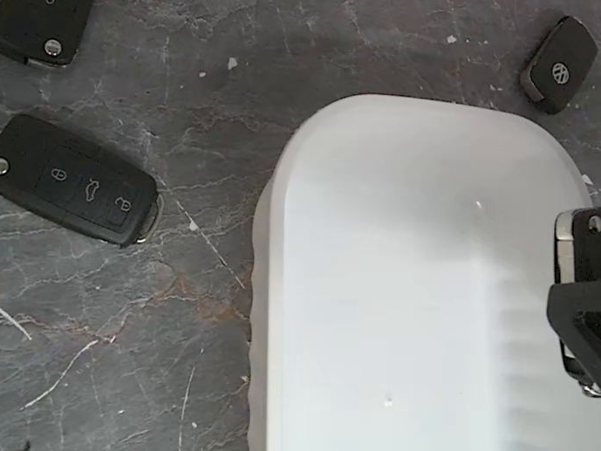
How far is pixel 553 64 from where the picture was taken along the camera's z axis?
344mm

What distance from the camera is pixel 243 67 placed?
0.29 meters

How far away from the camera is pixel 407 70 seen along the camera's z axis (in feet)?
1.06

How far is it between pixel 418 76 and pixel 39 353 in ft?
0.75

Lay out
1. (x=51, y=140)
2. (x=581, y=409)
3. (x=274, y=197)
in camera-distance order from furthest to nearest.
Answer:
1. (x=581, y=409)
2. (x=51, y=140)
3. (x=274, y=197)

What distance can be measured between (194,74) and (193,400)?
0.457ft

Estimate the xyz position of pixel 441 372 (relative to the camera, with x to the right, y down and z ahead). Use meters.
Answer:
(0.072, 0.068, 0.302)

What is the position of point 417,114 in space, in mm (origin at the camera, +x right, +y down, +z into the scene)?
(53, -47, 256)

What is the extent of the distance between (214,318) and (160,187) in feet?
0.20

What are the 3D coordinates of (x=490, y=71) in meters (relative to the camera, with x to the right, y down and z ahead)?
(0.117, -0.089, 0.345)

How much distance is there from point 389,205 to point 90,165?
14.6cm

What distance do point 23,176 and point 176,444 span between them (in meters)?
0.12

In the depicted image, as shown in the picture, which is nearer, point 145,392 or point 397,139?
point 145,392

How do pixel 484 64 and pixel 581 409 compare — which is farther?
pixel 484 64

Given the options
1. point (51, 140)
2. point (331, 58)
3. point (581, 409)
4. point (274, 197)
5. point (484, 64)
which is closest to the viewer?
point (274, 197)

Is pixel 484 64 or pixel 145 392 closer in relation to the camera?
pixel 145 392

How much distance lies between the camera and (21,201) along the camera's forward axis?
9.30 inches

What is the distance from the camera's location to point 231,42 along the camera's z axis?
28.8 cm

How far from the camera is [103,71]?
0.27m

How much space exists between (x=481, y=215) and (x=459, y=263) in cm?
2.8

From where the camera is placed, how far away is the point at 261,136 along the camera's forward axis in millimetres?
288

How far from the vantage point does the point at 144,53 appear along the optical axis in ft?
0.90

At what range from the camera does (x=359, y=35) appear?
12.38 inches
